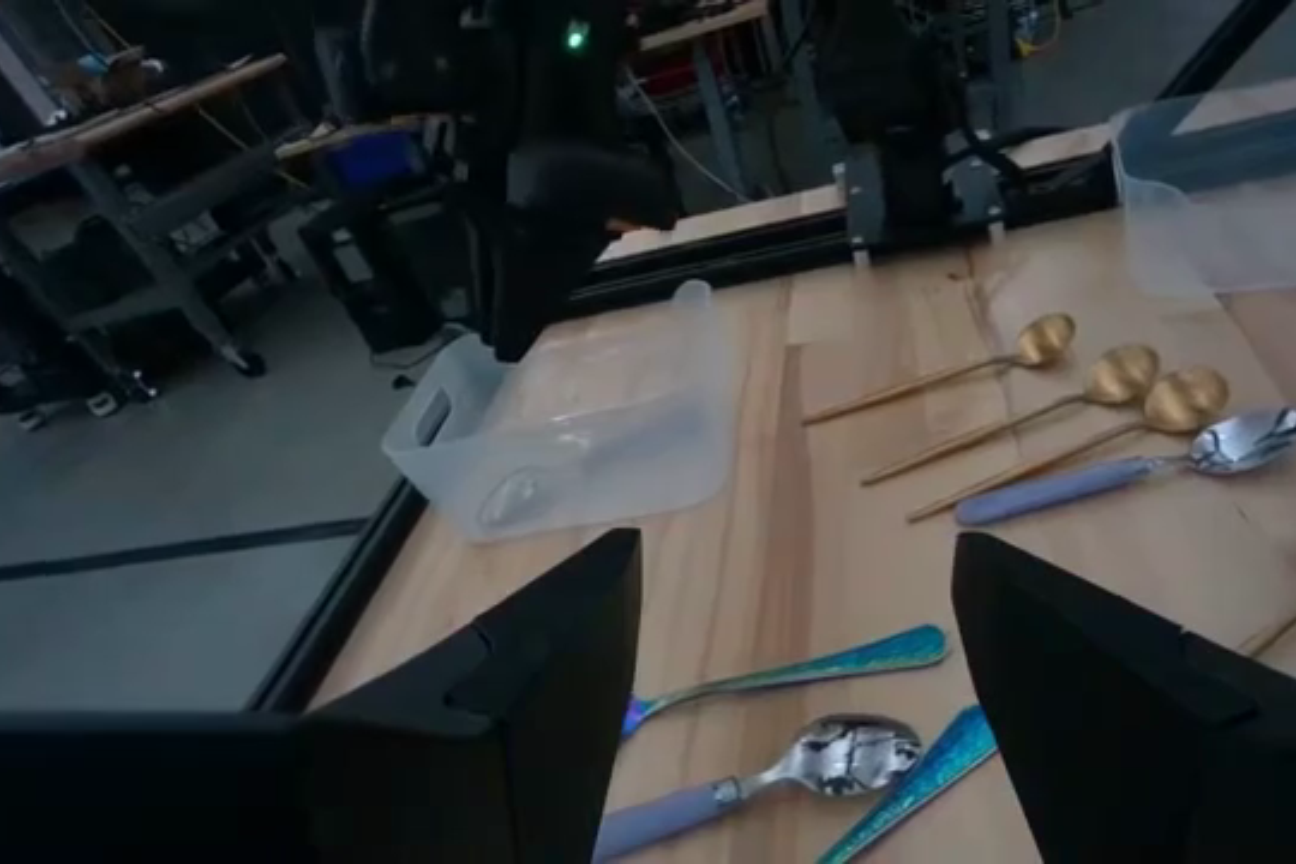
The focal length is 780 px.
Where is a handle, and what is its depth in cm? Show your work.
Position in the image: (1033, 495)
Edge pixels: (956, 517), (1159, 460)
Apparent size = √((1159 - 956)² + (517 - 460)²) = 211 px
Real size ≈ 10.4 cm
Distance from the camera = focal length × real size / apparent size = 780 × 10.4 / 211 = 38.4 cm
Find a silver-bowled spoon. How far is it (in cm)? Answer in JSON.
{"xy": [1251, 440], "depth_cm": 36.4}
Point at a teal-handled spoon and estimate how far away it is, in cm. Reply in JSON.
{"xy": [915, 649], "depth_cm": 33.9}
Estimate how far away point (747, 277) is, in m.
0.68
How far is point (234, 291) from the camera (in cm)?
396.1
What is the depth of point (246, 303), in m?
4.02
